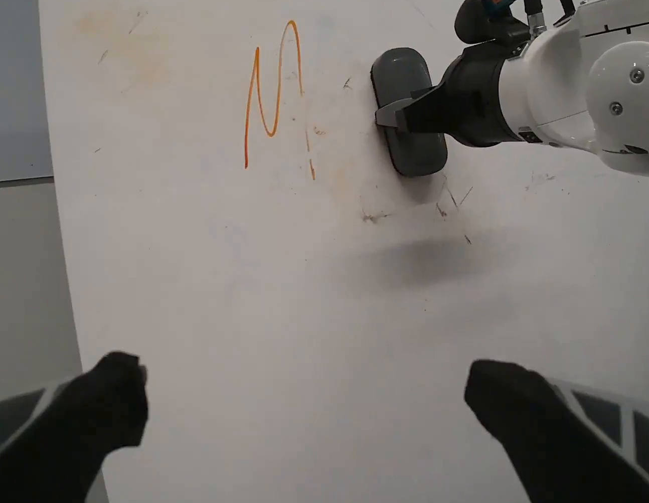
- The spot at pixel x=191, y=455 is how far from the camera? No need to be exact. Write numbers in words.
- thirty-seven centimetres
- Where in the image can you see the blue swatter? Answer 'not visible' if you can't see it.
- not visible
- Please compute the straight-line distance between the whiteboard seen at x=298, y=301 and the spot at pixel x=220, y=491. No need to be exact. Write numbers in words. Answer 'not visible' if you can't see it.
- seventeen centimetres
- Farther one, the spot at pixel x=561, y=352 or the spot at pixel x=544, y=62?
- the spot at pixel x=561, y=352
